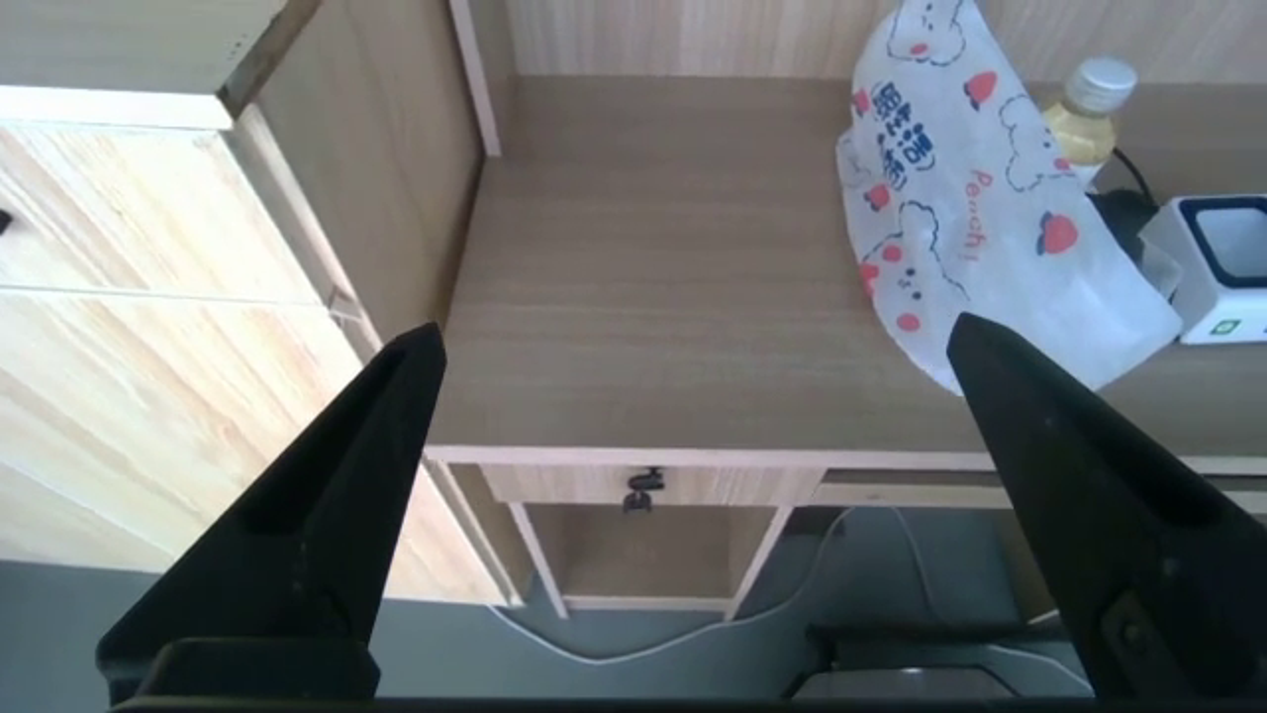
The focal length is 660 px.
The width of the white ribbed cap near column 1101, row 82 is 1.5 inches.
